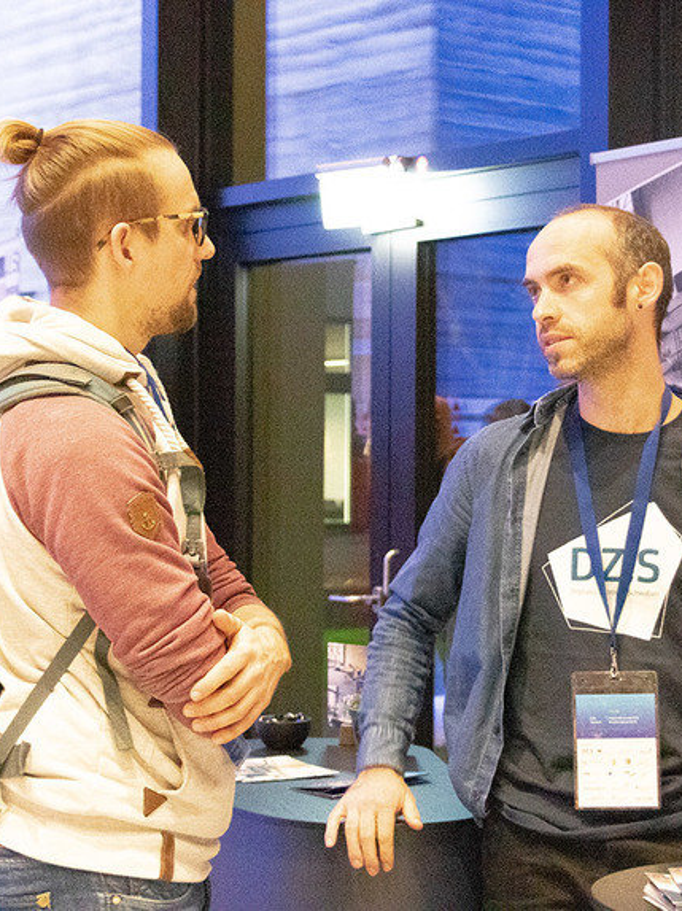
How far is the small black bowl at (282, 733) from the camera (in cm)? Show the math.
Edges: (254, 728), (310, 728)
Physical size ~ 13.8 cm
Apparent size = 310 - 254 = 56 px
Focal length ~ 1350 px
Depth = focal length * physical size / apparent size = 1350 * 13.8 / 56 = 332.7 cm
